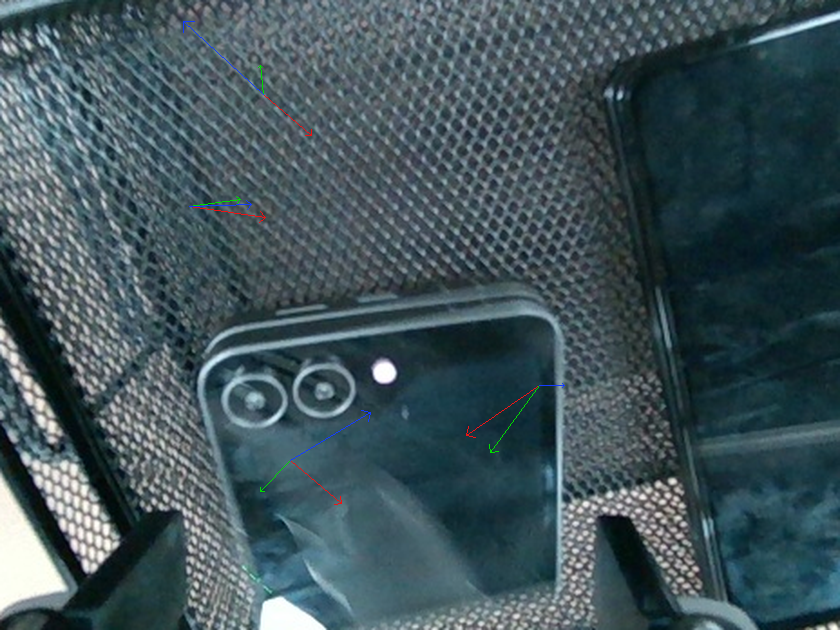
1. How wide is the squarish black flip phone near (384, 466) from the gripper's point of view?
79 mm
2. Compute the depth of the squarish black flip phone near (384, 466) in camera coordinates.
160 mm
